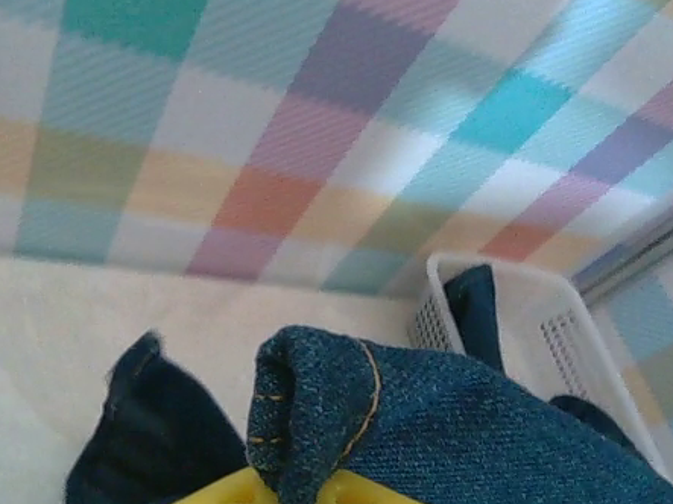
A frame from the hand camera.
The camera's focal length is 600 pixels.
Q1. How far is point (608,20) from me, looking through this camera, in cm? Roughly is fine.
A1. about 51 cm

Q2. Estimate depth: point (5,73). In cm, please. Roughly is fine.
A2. about 41 cm

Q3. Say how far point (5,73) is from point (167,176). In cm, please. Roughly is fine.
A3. about 16 cm

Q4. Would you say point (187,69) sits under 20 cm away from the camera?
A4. nope

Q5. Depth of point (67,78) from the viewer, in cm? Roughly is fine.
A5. about 42 cm

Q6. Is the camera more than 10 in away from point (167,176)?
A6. yep

